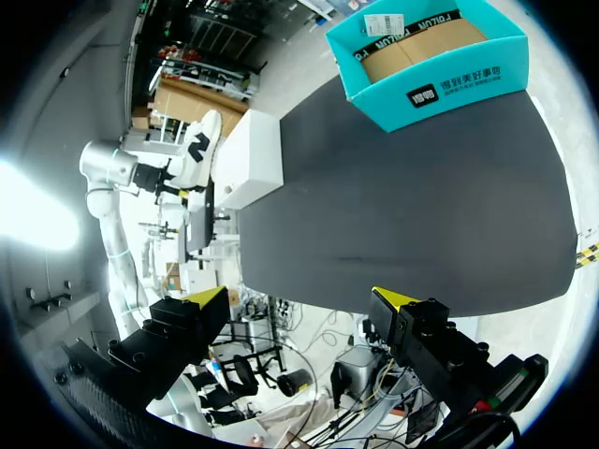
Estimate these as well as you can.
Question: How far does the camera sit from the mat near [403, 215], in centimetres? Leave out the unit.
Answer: 37.1

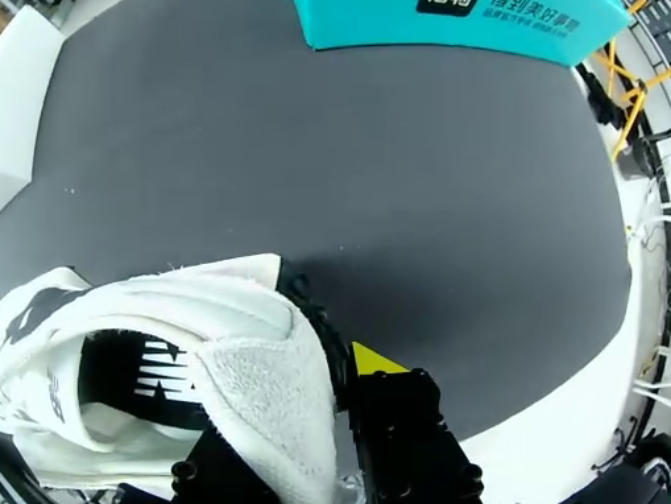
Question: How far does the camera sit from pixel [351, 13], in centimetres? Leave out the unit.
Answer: 16.9

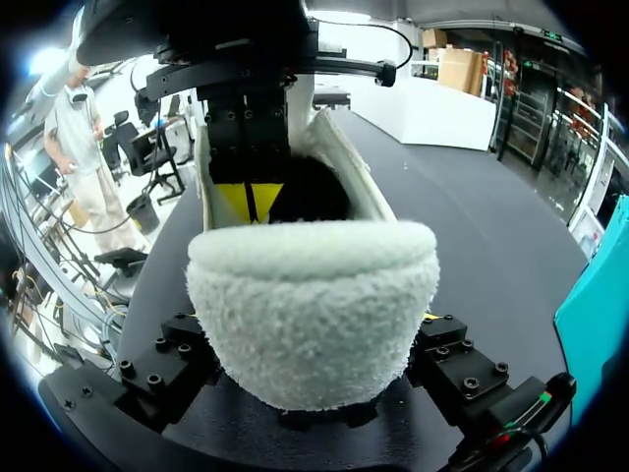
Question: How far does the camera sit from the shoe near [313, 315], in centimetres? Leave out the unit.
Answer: 4.2

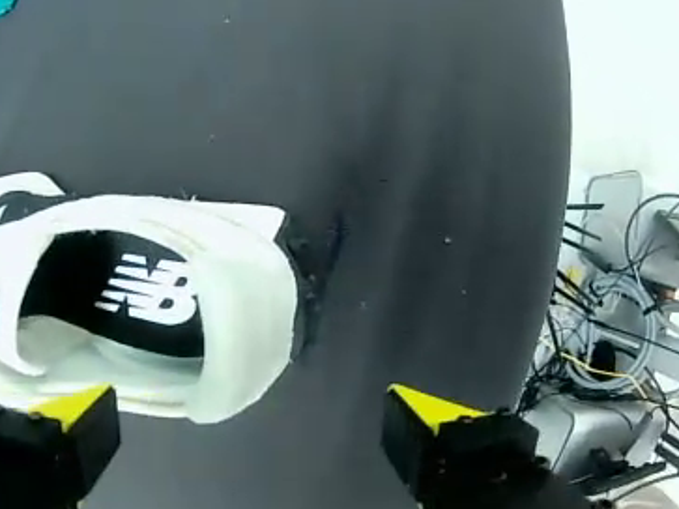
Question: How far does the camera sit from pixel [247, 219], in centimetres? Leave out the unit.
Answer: 20.1

